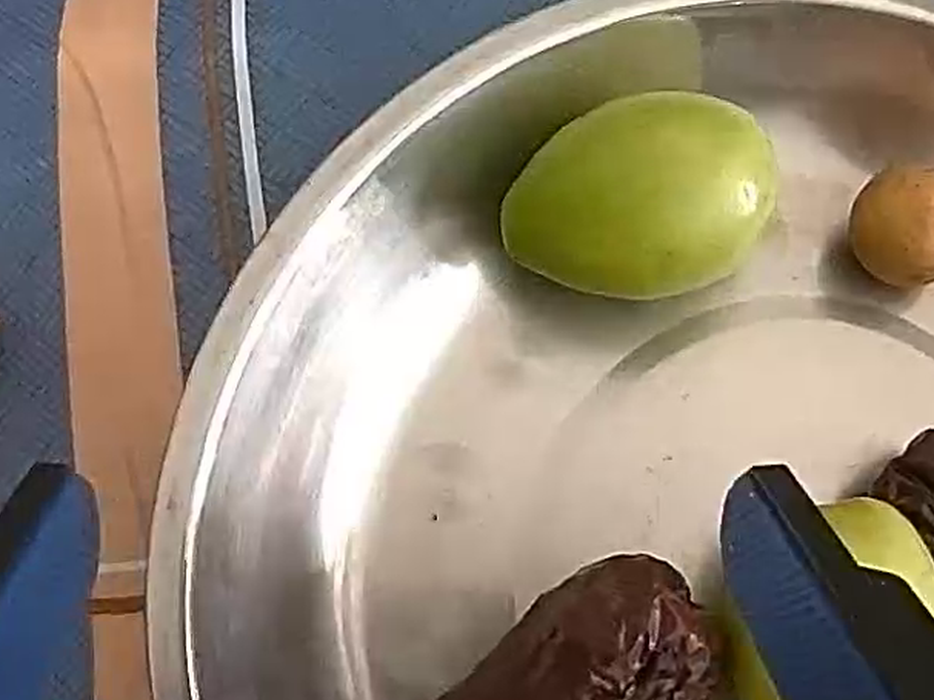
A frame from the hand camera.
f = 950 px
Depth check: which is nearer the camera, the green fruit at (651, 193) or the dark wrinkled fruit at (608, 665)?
dark wrinkled fruit
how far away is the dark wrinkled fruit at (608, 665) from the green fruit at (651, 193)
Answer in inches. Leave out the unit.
3
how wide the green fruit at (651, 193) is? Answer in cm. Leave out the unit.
5
